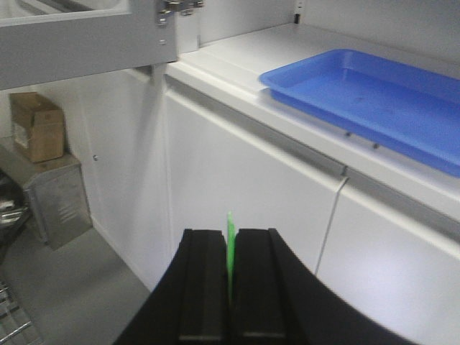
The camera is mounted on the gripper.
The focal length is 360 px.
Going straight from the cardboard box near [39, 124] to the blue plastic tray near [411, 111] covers 1212 mm.
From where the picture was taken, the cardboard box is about 1289 mm away.
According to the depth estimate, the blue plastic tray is 555 mm from the camera.
